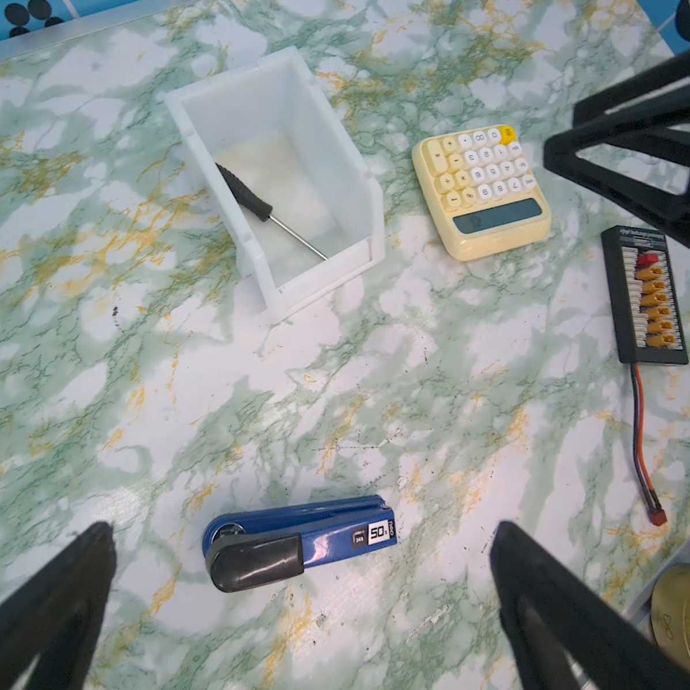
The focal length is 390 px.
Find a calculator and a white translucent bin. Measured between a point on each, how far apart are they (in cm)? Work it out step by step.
Calculator: at (485, 199), depth ~ 39.5 cm
White translucent bin: at (255, 118), depth ~ 36.9 cm
Offset across the image ~ 24.0 cm
Depth offset = 39.5 - 36.9 = 2.6 cm
Total distance = sqrt(offset across the image**2 + depth offset**2) = sqrt(24.0**2 + 2.6**2) = 24.1 cm
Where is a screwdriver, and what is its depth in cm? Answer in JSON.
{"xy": [263, 209], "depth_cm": 36.1}
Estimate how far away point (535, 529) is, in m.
0.361
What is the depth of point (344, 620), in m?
0.316
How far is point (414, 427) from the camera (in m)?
0.360
